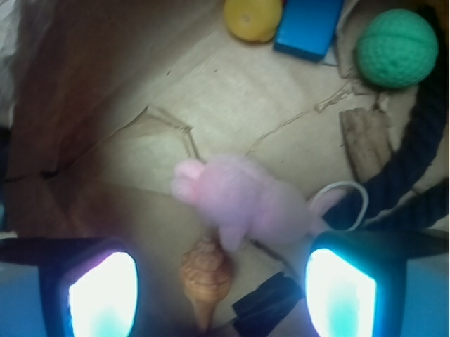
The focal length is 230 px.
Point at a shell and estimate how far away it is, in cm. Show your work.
Pixel: (207, 279)
Endpoints: (184, 291), (233, 271)
Size in pixels = √((233 − 184)² + (291 − 271)²) = 53 px
Physical size ≈ 3.0 cm
Depth = focal length × physical size ÷ size in pixels = 230 × 3.0 ÷ 53 = 13.0 cm
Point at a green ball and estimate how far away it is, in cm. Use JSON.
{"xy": [396, 47], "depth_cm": 10.4}
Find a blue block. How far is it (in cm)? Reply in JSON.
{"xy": [307, 26], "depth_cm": 12.4}
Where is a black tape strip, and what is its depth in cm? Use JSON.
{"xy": [266, 302], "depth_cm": 15.0}
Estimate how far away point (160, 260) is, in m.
0.16
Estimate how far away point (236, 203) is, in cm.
11.8
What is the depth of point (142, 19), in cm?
12.3
